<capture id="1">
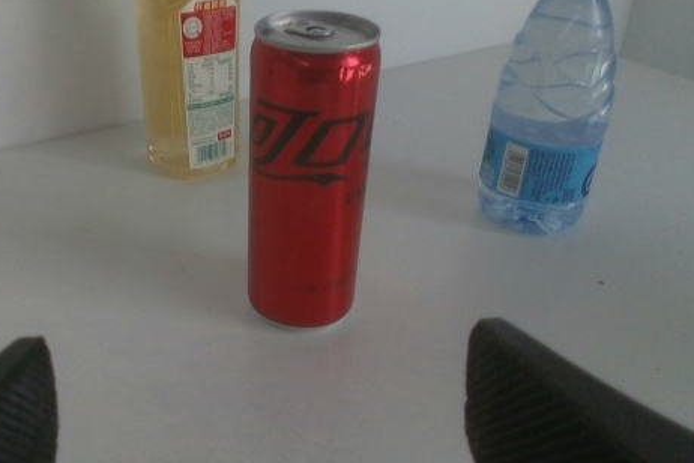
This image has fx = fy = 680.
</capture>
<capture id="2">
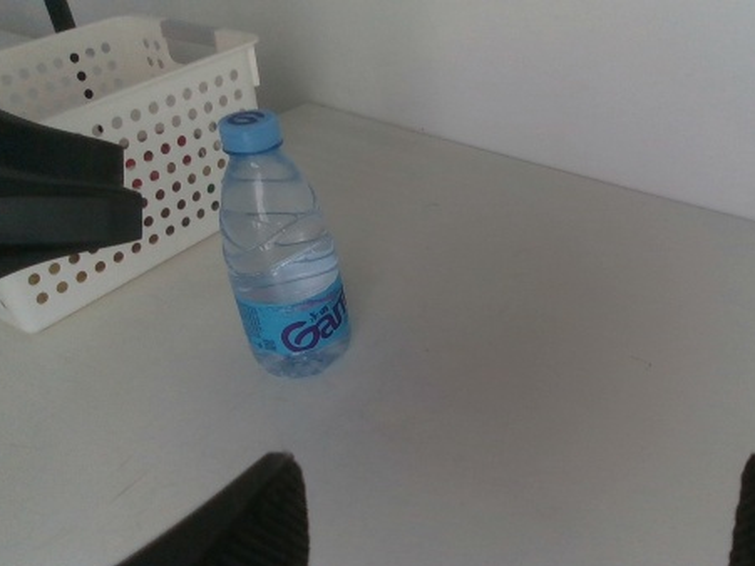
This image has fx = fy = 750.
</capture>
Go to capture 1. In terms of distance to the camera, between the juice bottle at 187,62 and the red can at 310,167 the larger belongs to the juice bottle.
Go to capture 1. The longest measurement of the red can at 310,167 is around 0.152 m.
